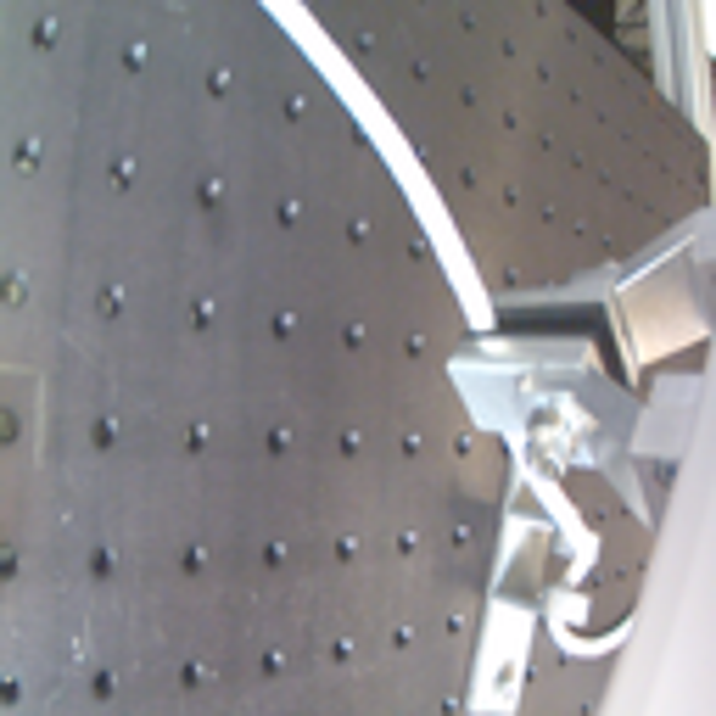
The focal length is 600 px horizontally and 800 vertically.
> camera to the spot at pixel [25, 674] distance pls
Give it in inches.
Maybe 4.8 inches.
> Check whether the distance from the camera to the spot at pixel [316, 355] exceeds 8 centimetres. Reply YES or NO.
YES
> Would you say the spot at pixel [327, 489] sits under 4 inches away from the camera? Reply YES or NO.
NO
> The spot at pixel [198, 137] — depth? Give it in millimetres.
150 millimetres.
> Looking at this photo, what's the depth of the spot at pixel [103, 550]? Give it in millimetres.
The camera is 135 millimetres from the spot at pixel [103, 550].
